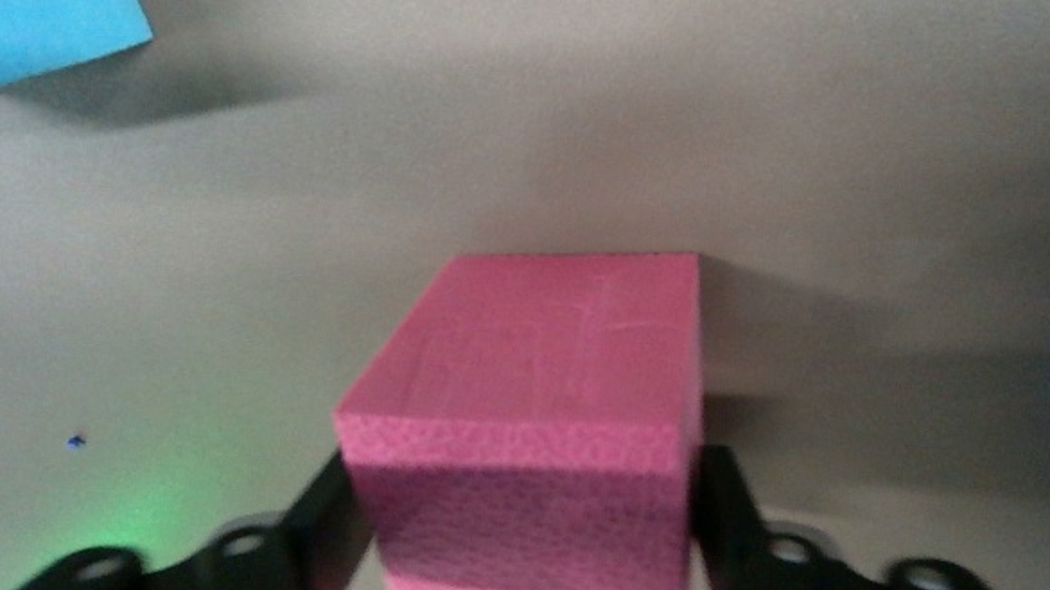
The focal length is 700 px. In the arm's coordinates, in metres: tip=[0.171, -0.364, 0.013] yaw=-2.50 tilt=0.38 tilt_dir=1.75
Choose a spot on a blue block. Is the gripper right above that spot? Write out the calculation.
Blue block: at (69, 8)
Where the gripper would land: (536, 492)
Error right in the picture ≈ -0.092 m
Error up in the picture ≈ 0.110 m
Picture right, in the arm's axes = (cos(yaw), sin(yaw)) = (cos(-2.50), sin(-2.50)) = (-0.801, -0.598)
Picture up, in the arm's axes = (-sin(yaw), cos(yaw)) = (0.598, -0.801)
Move = error right * picture right + error up * picture up = -0.092 * (-0.801, -0.598) + 0.110 * (0.598, -0.801) = (0.139, -0.033) m
Target = tip + move = (0.171, -0.364) + (0.139, -0.033) = (0.310, -0.397) m
Length of the move = sqrt(0.139^2 + (-0.033)^2) = 0.143 m
Lined up (within 0.02 m)? 0.143 >= 0.02, so no
